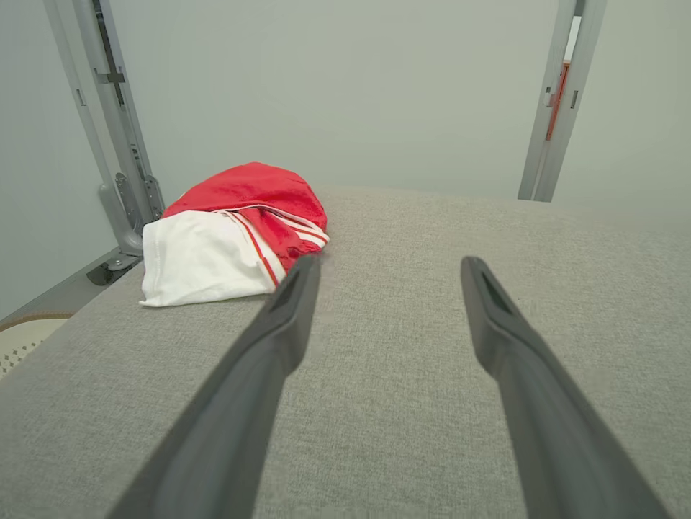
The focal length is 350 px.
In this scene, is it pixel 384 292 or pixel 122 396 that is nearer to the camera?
pixel 122 396

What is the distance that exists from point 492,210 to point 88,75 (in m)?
0.947

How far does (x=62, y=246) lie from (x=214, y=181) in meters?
0.632

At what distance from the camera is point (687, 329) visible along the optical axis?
0.842ft

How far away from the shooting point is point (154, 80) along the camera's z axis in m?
0.871

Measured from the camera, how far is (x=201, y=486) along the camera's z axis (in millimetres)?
55

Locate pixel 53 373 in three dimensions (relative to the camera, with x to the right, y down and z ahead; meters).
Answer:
(-0.216, 0.084, 0.277)

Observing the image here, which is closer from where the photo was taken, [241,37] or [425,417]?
[425,417]

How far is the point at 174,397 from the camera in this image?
24.8 centimetres

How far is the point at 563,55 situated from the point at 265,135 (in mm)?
678

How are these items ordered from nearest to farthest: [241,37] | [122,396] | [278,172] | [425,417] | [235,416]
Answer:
[235,416]
[425,417]
[122,396]
[278,172]
[241,37]

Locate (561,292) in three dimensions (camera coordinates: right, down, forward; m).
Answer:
(0.196, 0.030, 0.301)

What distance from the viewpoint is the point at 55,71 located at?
2.493ft

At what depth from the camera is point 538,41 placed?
2.083ft

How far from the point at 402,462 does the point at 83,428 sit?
0.204 meters

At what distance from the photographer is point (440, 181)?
0.825 m

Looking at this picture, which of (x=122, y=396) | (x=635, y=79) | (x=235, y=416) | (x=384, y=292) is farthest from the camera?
(x=635, y=79)

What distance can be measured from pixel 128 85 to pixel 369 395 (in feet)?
3.292

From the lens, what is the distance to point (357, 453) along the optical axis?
21.1 cm

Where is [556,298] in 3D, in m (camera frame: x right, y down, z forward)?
(0.187, 0.034, 0.295)

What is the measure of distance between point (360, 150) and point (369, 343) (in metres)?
0.652

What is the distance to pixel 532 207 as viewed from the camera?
1.555 feet

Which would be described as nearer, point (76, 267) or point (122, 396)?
point (122, 396)
